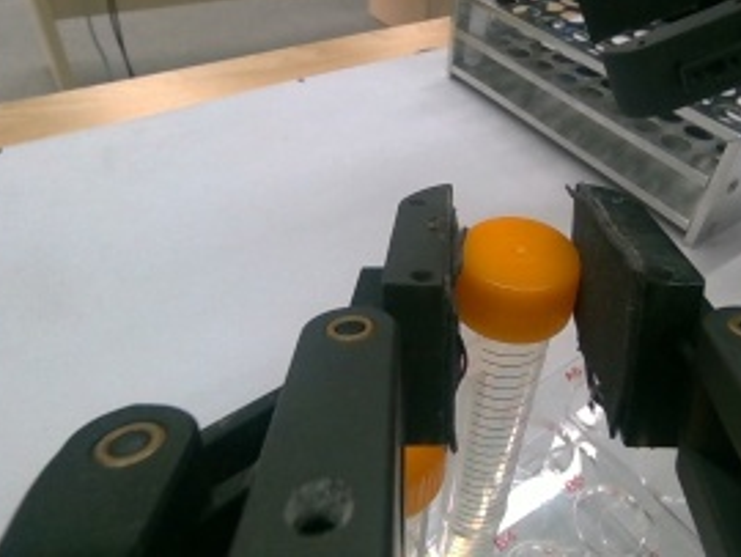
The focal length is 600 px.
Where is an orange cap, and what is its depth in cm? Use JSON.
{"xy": [522, 264], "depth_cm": 9.1}
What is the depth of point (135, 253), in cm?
29.9
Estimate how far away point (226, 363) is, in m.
0.254
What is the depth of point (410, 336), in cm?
7.8
